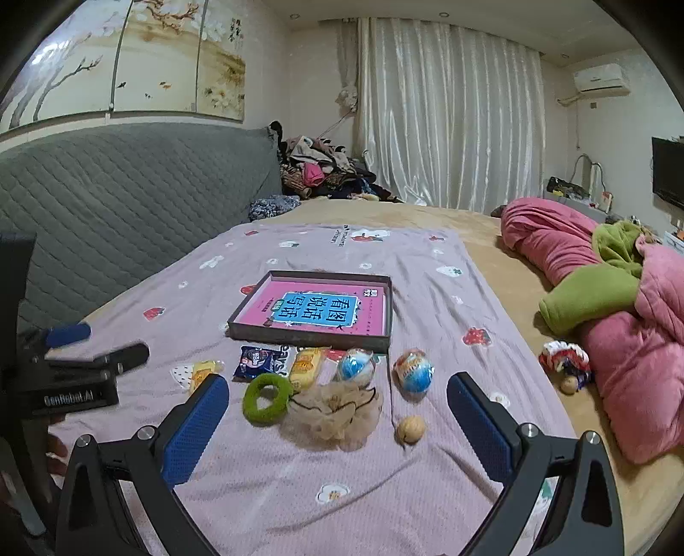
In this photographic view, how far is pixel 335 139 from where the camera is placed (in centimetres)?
245.4

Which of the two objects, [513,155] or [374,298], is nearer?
[374,298]

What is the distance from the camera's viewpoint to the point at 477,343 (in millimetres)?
421

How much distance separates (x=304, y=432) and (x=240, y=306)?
32.1 centimetres

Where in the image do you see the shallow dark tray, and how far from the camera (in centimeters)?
[310, 338], 44.8 centimeters

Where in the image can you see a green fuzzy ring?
(267, 398)

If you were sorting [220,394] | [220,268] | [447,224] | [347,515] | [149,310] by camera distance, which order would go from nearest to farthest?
[220,394]
[347,515]
[149,310]
[220,268]
[447,224]

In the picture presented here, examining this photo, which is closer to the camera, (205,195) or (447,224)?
(205,195)

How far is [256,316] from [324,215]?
0.951 metres

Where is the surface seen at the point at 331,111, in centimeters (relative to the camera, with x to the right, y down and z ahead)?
(-9.1, -203.1, 231.8)

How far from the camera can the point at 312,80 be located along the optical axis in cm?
214.8

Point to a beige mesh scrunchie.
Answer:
[338,417]

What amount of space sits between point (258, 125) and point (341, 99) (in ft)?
3.576

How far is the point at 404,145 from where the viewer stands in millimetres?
2264

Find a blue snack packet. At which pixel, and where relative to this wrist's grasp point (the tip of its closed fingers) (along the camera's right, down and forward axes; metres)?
[257, 362], offset (-0.129, 0.061, 0.255)

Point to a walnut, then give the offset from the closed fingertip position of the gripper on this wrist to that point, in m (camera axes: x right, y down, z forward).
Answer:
(411,429), offset (0.084, 0.117, 0.146)

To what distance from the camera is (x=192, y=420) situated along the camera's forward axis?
0.249 feet

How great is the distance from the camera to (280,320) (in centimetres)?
52.0

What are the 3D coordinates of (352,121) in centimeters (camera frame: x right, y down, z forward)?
(13.5, -190.3, 234.7)

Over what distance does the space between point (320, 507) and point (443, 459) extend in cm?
14.7

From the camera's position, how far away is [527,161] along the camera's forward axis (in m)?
2.116

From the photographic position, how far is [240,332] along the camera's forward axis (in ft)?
1.540

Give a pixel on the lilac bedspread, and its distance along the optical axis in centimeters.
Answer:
[428, 300], 57.2 centimeters
